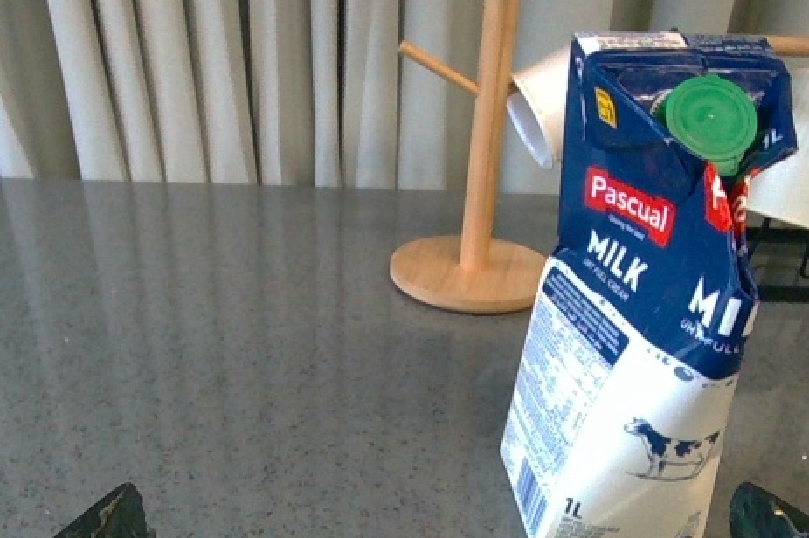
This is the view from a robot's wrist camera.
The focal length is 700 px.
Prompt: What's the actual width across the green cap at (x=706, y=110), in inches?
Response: About 1.2in, judging by the image.

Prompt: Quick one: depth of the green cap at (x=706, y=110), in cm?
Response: Approximately 22.3cm.

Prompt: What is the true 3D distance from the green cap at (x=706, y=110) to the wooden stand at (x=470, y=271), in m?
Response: Around 0.311m, point to point.

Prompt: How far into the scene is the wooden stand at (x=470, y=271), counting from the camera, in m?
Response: Looks like 0.532m.

